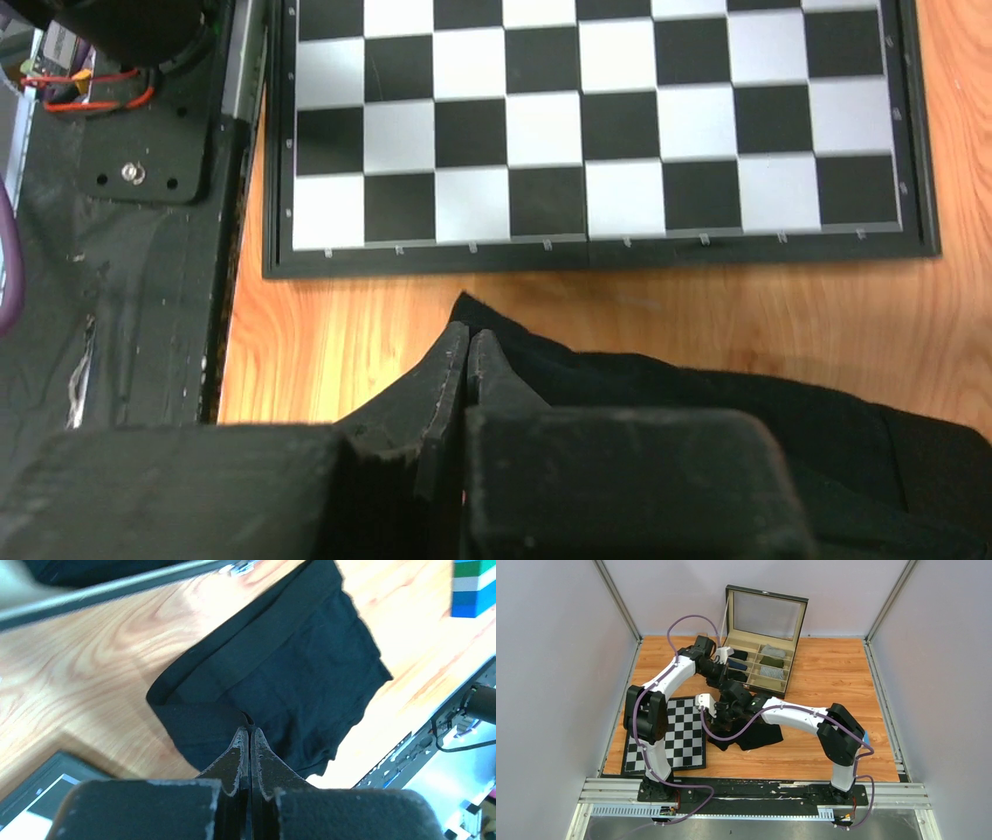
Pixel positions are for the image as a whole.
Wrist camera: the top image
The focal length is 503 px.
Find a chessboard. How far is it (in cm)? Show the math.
Pixel: (585, 129)
Opposite edges: (267, 139), (927, 139)
Size in the image = 927 - 267 = 660 px
Actual size ≈ 31.5 cm
Depth = focal length × actual size / size in the image = 503 × 31.5 / 660 = 24.0 cm
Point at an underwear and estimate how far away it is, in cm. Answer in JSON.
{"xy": [807, 426], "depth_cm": 23.1}
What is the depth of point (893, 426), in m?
0.235
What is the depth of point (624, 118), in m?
0.240
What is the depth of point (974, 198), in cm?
24.5
